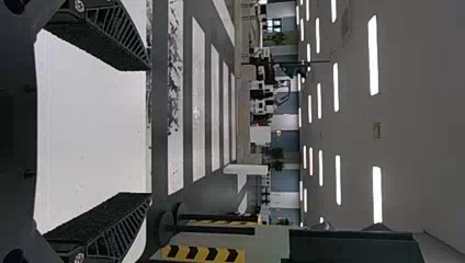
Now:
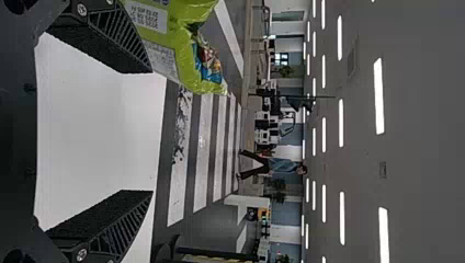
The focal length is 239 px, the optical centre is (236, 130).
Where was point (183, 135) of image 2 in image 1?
[176, 106]
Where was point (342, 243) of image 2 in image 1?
[339, 203]
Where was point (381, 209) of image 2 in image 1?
[374, 168]
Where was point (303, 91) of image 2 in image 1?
[297, 58]
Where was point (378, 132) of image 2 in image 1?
[372, 93]
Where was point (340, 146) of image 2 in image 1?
[335, 111]
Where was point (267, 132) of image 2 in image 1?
[262, 101]
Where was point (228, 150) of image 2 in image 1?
[224, 120]
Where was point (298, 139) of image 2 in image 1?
[294, 108]
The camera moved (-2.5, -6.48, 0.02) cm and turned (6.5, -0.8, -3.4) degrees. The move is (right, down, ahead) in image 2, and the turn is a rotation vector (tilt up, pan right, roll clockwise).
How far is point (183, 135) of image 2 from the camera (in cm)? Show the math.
In image 1: (176, 106)
Lens distortion: small
Corrected for the turn = (176, 106) rotated by (-6.5, 0.8, 3.4) degrees = (181, 130)
Shift in y = 130 - 135 = -5 px, too small to triangulate
Depth ≈ 272.1 cm
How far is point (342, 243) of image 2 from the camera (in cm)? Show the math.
In image 1: (339, 203)
Lens distortion: small
Corrected for the turn = (339, 203) rotated by (-6.5, 0.8, 3.4) degrees = (342, 241)
Shift in y = 241 - 243 = -2 px, too small to triangulate
Depth ≈ 573.8 cm
